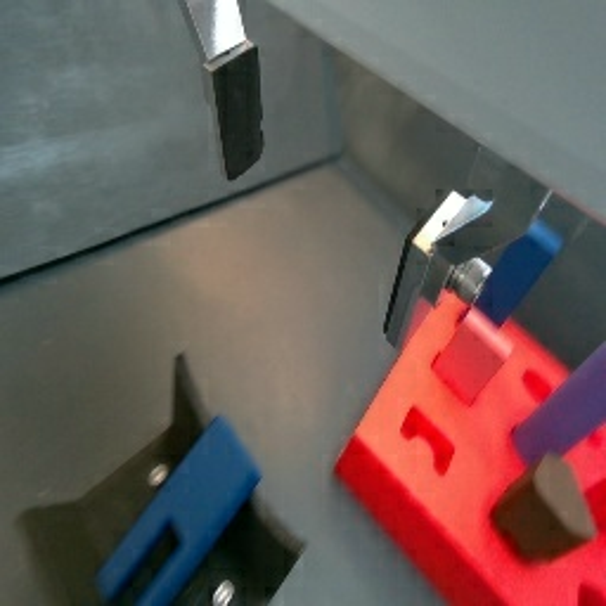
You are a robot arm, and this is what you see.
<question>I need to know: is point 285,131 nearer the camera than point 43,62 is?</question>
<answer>no</answer>
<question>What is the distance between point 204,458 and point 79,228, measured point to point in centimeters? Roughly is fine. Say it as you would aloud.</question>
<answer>twenty-four centimetres</answer>
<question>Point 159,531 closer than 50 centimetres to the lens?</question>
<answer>yes</answer>
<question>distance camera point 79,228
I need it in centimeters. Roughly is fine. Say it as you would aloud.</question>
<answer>thirty-five centimetres</answer>
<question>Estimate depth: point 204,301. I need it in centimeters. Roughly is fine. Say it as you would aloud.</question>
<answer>thirty-seven centimetres</answer>
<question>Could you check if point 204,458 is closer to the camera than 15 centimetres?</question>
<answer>no</answer>
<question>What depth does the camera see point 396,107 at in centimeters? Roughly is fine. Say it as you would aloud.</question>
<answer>fifty-five centimetres</answer>
